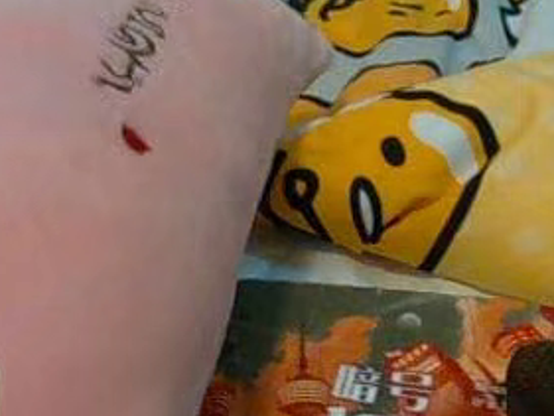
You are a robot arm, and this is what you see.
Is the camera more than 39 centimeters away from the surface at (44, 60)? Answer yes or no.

No.

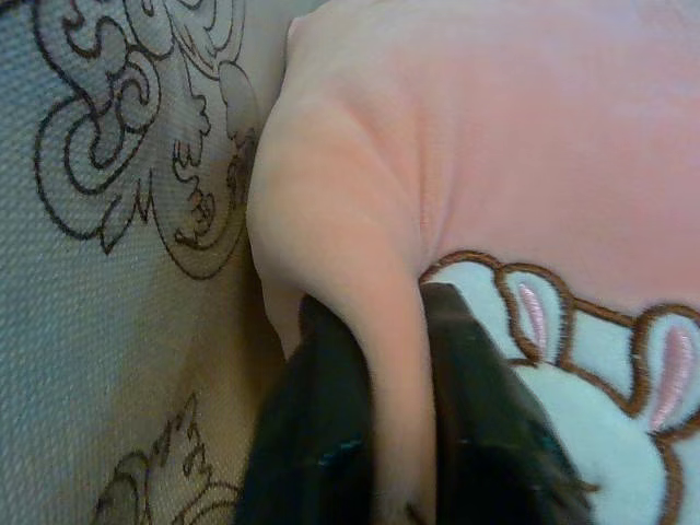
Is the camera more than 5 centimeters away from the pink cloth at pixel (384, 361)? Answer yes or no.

Yes.

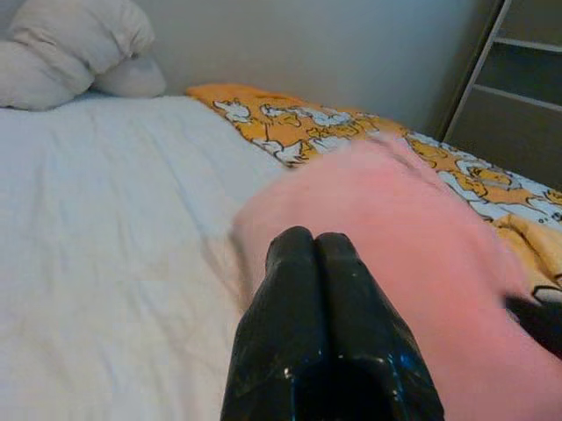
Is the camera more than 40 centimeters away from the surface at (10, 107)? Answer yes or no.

Yes.

